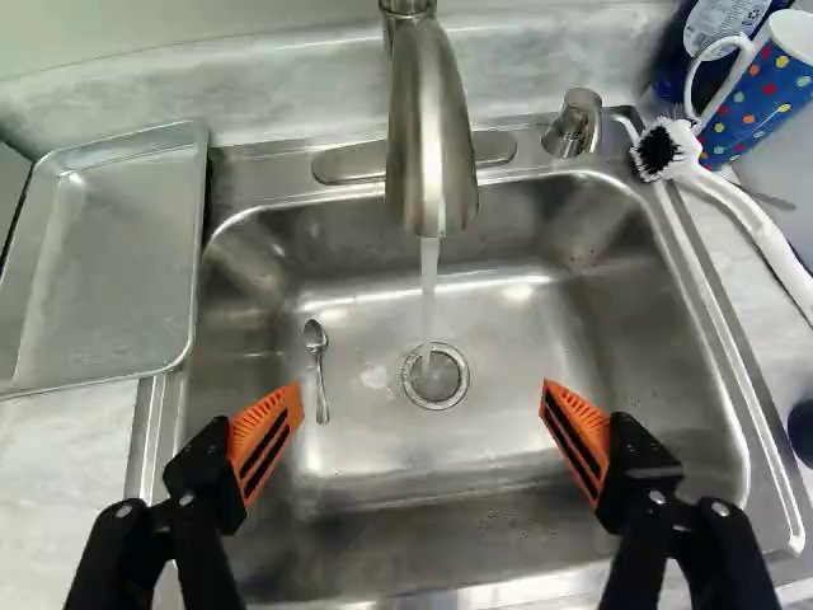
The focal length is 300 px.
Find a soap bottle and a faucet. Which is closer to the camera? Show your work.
Soap bottle: at (701, 22), depth: about 30.4 cm
Faucet: at (430, 189), depth: about 15.1 cm
Comparison: 15.1 < 30.4
Answer: faucet
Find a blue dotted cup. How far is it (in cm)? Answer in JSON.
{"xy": [755, 101], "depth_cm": 28.9}
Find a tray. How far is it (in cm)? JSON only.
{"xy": [99, 272], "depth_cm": 34.1}
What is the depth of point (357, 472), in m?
0.473
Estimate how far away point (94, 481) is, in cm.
27.9
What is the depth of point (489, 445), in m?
0.483
